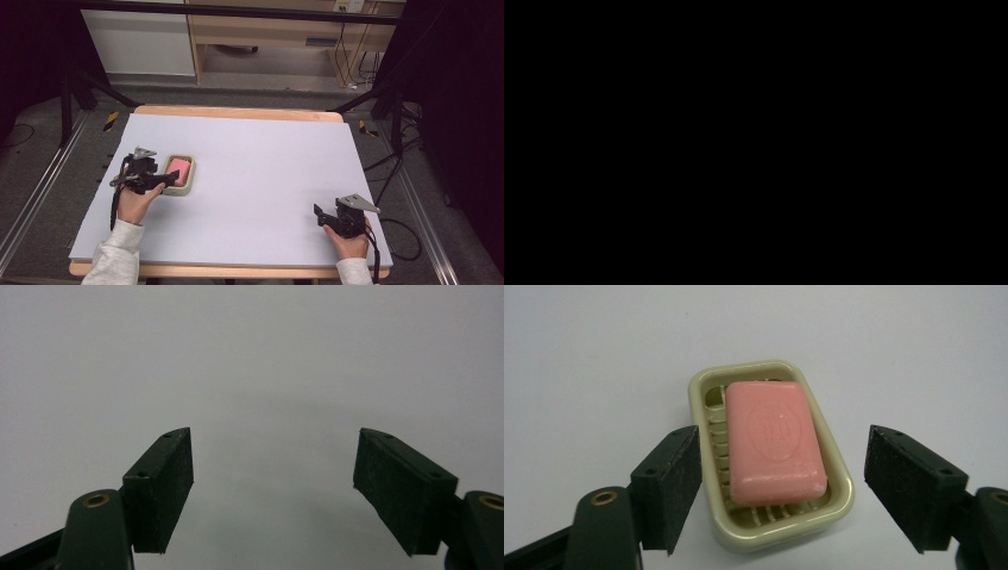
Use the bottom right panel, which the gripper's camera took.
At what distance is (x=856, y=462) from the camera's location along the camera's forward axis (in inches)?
7.68

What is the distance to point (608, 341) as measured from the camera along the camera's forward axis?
23.2 centimetres

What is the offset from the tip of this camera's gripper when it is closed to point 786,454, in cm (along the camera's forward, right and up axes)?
(2.7, 0.7, -0.7)

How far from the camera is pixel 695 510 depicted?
0.17 metres

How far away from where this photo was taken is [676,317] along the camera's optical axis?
25.5cm

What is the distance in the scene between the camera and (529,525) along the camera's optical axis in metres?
0.15

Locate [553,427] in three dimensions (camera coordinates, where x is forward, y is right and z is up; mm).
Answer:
(186, -147, 0)

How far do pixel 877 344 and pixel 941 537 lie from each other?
23.6 centimetres

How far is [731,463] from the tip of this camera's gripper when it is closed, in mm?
37

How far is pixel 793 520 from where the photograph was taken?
0.14 meters

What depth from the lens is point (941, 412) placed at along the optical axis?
0.744ft

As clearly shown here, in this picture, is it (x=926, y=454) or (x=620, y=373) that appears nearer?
(x=926, y=454)

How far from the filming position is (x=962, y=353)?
27.0 cm

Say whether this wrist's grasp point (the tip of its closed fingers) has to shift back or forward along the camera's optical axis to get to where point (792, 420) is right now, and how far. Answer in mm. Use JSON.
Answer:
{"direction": "forward", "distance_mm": 38}

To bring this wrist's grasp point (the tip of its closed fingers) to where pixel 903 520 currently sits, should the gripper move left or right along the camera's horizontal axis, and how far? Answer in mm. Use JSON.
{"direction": "right", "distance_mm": 37}

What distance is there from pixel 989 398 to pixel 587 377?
0.36 meters

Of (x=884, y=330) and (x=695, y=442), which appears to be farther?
(x=884, y=330)

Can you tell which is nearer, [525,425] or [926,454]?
[926,454]

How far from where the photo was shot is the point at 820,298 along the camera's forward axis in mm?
293

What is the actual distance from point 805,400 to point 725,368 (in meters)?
0.06

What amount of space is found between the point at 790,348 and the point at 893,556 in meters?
0.19

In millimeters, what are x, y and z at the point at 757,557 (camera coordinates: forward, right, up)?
(156, 1, -79)

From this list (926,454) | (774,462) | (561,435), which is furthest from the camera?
(561,435)

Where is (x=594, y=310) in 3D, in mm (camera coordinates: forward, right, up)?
(249, -157, 114)

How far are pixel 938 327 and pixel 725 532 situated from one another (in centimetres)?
31.8

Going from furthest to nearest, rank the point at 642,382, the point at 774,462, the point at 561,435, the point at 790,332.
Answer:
the point at 790,332 → the point at 642,382 → the point at 561,435 → the point at 774,462

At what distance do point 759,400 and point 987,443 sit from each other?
0.667ft
